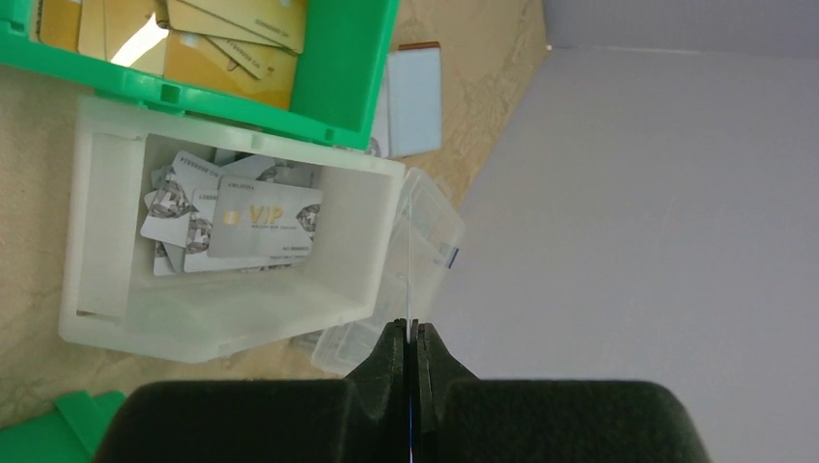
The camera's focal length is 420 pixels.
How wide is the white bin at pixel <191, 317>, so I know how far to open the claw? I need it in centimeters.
About 12 centimeters
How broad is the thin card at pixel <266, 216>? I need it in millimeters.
About 53 millimeters
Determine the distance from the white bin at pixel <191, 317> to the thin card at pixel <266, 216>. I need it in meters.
About 0.09 meters
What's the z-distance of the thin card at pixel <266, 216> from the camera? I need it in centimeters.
About 29 centimeters
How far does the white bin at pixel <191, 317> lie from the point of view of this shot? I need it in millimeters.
About 237 millimeters
